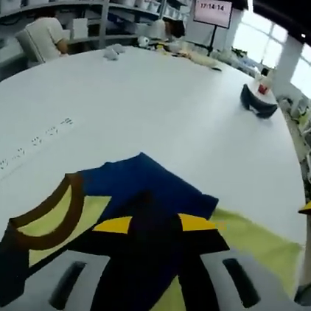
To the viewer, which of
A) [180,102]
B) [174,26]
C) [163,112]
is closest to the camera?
[163,112]

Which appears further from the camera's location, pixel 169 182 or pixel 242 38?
pixel 242 38

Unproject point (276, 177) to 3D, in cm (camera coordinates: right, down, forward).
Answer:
(30.0, 6.0, 29.9)

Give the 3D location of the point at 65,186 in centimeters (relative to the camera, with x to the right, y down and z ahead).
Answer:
(-12.9, 4.5, 19.4)

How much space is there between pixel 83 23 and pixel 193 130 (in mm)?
2226

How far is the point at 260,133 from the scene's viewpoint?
42.3 centimetres

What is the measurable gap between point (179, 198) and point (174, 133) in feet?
0.51

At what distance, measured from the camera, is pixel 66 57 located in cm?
62.5

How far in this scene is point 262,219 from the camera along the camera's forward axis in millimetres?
218

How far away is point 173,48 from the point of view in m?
1.00

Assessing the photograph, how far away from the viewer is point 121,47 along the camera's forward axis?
2.426 ft

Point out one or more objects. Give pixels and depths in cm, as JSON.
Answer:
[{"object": "garment", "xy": [140, 181], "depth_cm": 22.4}, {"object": "shirt", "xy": [258, 240], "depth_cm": 18.8}]

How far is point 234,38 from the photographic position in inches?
135.79

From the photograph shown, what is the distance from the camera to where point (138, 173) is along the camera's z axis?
0.23m

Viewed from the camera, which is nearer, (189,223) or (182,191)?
(189,223)

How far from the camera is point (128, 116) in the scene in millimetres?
337

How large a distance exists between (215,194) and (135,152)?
156mm

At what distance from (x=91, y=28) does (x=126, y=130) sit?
244.6 cm
